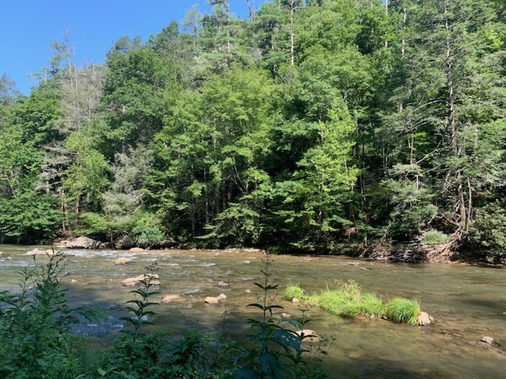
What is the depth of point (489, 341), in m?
6.926
